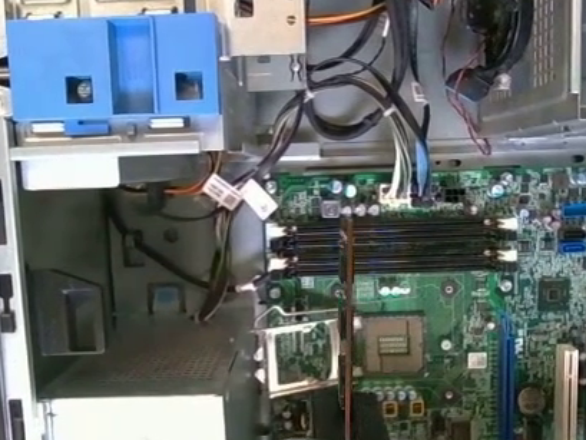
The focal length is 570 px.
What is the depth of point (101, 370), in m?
0.28
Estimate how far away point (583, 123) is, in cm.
25.2
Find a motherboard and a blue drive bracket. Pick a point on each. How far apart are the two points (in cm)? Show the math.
Motherboard: at (486, 293), depth ≈ 38.6 cm
Blue drive bracket: at (92, 72), depth ≈ 21.9 cm
Offset in the image plane ≈ 23.1 cm
Depth offset = 38.6 - 21.9 = 16.7 cm
Total distance = sqrt(offset in the image plane^2 + depth offset^2) = sqrt(23.1^2 + 16.7^2) = 28.5 cm
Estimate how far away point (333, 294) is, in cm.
38.6
